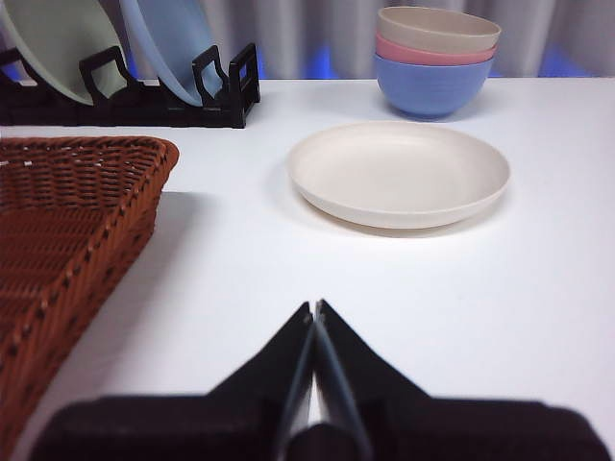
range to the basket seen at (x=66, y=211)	36.7 cm.
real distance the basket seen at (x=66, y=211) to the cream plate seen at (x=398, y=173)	29.9 cm.
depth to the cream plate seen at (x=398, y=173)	42.5 cm.
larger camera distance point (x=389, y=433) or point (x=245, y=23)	Point (x=245, y=23).
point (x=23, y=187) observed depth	36.3 cm.
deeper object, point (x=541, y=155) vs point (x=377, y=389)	Point (x=541, y=155).
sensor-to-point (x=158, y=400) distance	5.8 cm.
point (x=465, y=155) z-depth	43.2 cm.
